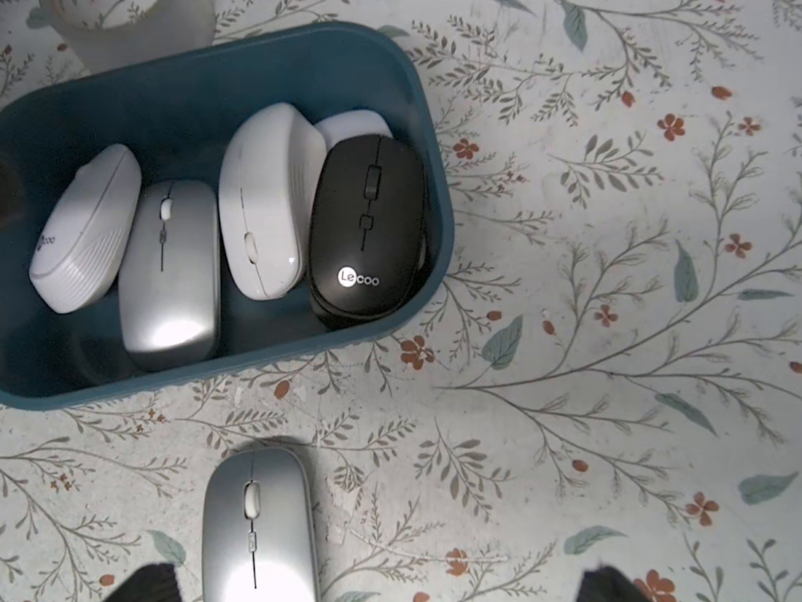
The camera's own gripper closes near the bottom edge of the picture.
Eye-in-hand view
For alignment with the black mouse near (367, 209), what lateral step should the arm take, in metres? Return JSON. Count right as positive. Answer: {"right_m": -0.010}
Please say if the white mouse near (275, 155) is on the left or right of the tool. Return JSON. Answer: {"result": "left"}
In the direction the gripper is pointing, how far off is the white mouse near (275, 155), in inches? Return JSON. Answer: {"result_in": 8.3}
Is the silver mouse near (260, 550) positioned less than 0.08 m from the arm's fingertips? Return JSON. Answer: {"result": false}
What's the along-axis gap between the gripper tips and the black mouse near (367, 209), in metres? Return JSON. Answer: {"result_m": 0.176}
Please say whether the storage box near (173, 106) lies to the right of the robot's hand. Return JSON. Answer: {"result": false}
